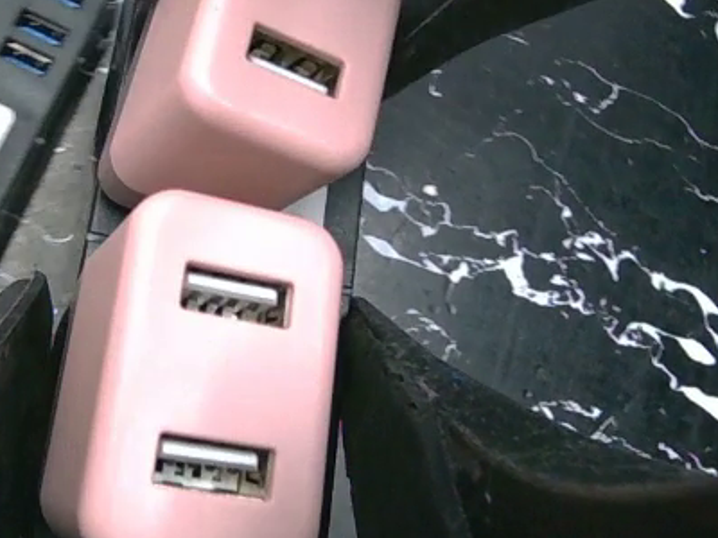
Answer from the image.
**The spot at pixel (629, 8) is how far from the camera? Tell me briefly.**
The spot at pixel (629, 8) sits about 314mm away.

**What margin of depth does the spot at pixel (544, 58) have over the spot at pixel (343, 494)? Tell me briefly.**
My estimate is 59mm.

**Estimate the distance from the camera to the spot at pixel (438, 339). Tell me briefly.**
Roughly 256mm from the viewpoint.

**Tell me how far into the scene the spot at pixel (455, 537) sits, measured from the camera. Tell me briefly.**
80mm, roughly.

**distance from camera to the spot at pixel (60, 440)? Tell me briefly.**
That's 86mm.

**Kindly provide the distance between the spot at pixel (544, 58) and the spot at pixel (629, 8). Tell me briefly.**
roughly 47mm

**Depth reading at the spot at pixel (568, 20)? Tell me briefly.**
The spot at pixel (568, 20) sits about 301mm away.

**If you stretched a string from the spot at pixel (455, 537) straight to the spot at pixel (438, 339), how long would it be? Tell me briefly.**
Roughly 176mm in a straight line.

